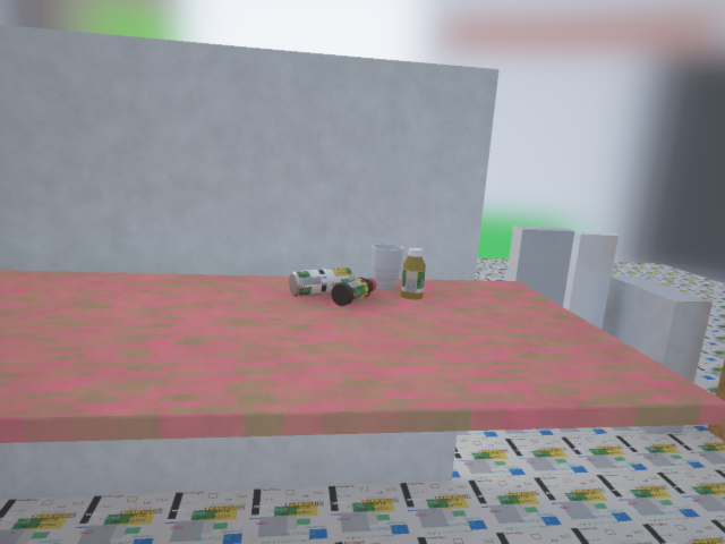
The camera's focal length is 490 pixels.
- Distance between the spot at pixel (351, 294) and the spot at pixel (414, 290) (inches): 6
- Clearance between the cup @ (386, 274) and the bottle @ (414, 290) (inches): 1
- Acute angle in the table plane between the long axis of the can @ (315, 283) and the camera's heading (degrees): 60
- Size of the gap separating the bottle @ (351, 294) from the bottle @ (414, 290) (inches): 2
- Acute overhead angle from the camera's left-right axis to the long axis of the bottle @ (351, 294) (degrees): 57
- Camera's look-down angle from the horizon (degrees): 14
